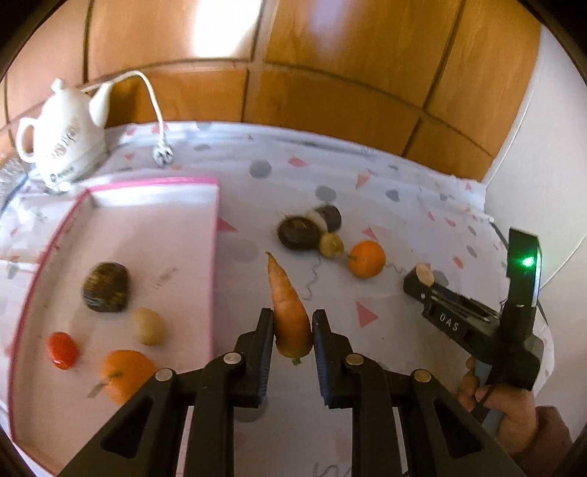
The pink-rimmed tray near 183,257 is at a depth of 7.3 in.
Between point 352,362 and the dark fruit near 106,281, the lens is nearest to point 352,362.
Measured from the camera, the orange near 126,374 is 3.5 in away.
